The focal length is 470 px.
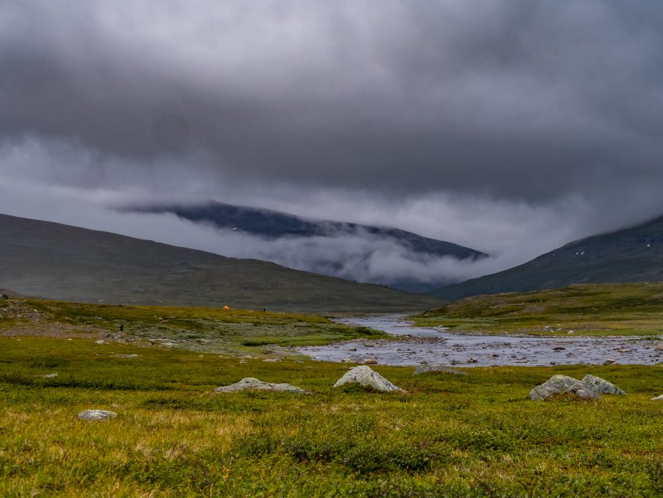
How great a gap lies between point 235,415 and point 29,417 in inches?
242

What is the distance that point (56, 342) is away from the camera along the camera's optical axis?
59.8 m

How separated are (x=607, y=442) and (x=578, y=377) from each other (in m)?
34.2

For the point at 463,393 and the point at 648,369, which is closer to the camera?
the point at 463,393

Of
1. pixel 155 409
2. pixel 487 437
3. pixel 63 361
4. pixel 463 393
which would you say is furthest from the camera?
pixel 63 361

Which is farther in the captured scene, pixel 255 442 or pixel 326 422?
pixel 326 422

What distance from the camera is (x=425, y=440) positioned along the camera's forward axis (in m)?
12.2

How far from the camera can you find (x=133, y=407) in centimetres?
1801

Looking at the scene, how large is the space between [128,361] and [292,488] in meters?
43.4

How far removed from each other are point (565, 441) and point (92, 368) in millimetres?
37057

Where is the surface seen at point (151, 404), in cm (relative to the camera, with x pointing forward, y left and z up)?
(1974, 758, -653)

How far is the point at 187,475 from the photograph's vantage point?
805 centimetres

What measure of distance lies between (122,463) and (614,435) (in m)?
14.1

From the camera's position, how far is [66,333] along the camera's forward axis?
7711 cm

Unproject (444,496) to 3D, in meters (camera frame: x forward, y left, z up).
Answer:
(7.81, -1.87, -4.09)

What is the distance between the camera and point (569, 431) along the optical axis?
14725 mm

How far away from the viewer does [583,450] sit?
12163 millimetres

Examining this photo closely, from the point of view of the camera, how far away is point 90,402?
19441 mm

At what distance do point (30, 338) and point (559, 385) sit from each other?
65545 mm

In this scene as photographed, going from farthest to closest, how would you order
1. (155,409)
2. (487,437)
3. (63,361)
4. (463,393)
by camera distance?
1. (63,361)
2. (463,393)
3. (155,409)
4. (487,437)

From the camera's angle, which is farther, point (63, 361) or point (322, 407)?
point (63, 361)

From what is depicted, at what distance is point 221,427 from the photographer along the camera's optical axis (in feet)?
41.8

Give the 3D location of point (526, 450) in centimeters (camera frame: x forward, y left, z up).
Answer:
(1224, -506, -521)
